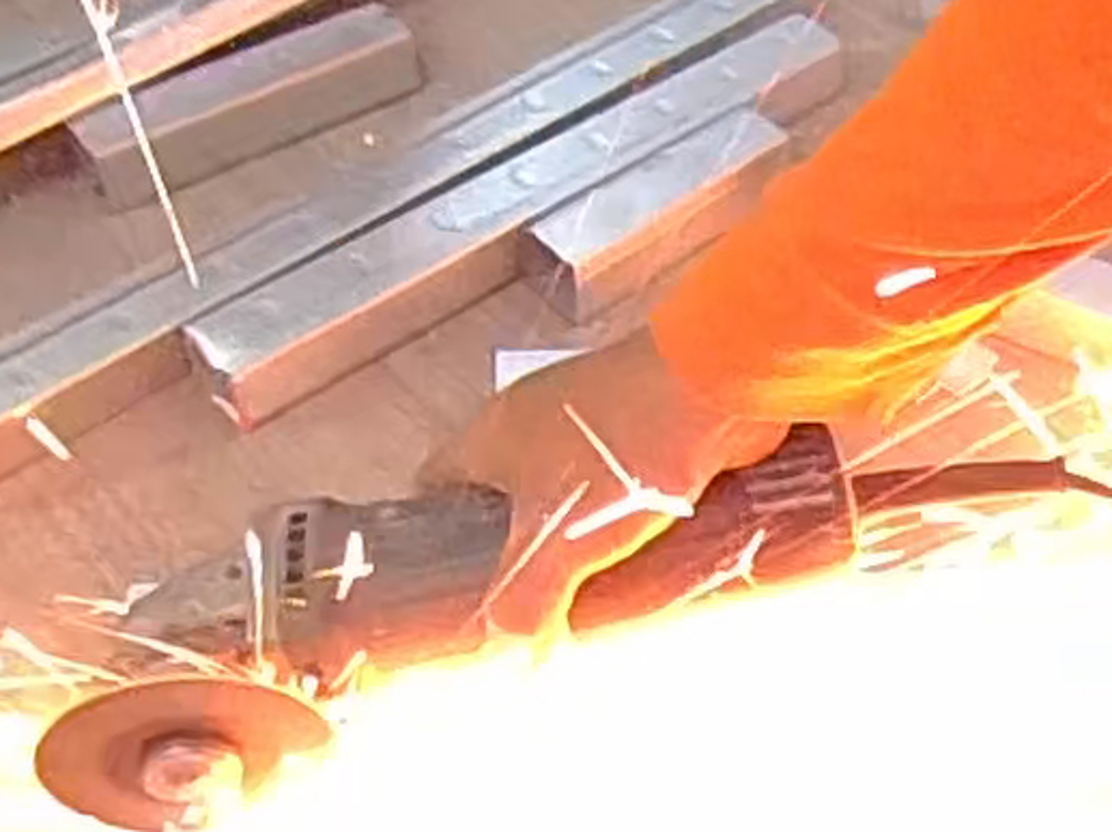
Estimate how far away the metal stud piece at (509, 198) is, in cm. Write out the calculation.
Edge pixels: (218, 378), (837, 54)
Physical size ≈ 35.0 cm
Size in the image = √((837 − 218)² + (378 − 54)²) = 699 px
Focal length ≈ 1420 px
Distance = focal length × physical size ÷ size in the image = 1420 × 35.0 ÷ 699 = 71.1 cm
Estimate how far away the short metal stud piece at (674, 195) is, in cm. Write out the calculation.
Edge pixels: (539, 280), (791, 121)
Physical size ≈ 14.9 cm
Size in the image = √((791 − 539)² + (280 − 121)²) = 298 px
Distance = focal length × physical size ÷ size in the image = 1420 × 14.9 ÷ 298 = 71.0 cm
